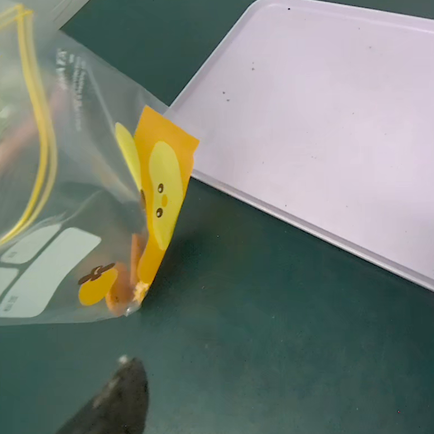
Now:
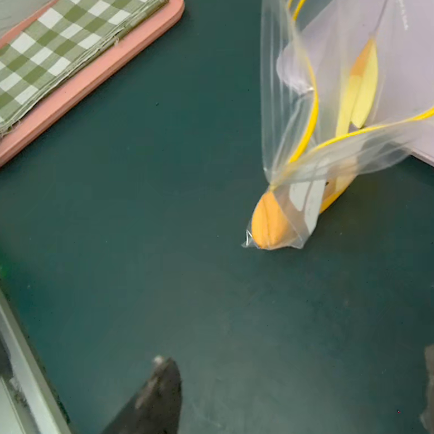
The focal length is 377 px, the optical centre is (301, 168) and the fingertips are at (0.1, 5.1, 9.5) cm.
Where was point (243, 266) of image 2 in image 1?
[121, 335]
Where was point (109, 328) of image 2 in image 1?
[11, 413]
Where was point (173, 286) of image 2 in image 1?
[64, 364]
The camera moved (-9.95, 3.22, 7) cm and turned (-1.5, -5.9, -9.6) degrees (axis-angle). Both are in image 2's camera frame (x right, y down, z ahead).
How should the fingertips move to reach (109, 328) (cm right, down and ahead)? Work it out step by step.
Same point in image 1: (11, 413)
Lens distortion: small
Without the rotation = (11, 413) rotated by (1.5, 5.9, 9.6) degrees = (40, 338)
Parallax in x = 40 − 109 = -69 px
Pixels from centre = 40 − 301 = -261 px
Depth = (focal length × move right − pixels from centre × move ahead) ÷ parallax = (377 × (-9.95) − (-261) × 7) ÷ (-69) = (-3751.15 − (-1827)) ÷ (-69) = -1924.15 ÷ (-69) = 27.9 cm
Right of the camera ≈ -14.4 cm
Down from the camera ≈ 11.1 cm
Offset = (right, down, depth) − fingertips = (-14.4, 11.1, 27.9) − (0.1, 5.1, 9.5) = (-14.5, 6.0, 18.4) cm
Is that point where the fingertips would close? no
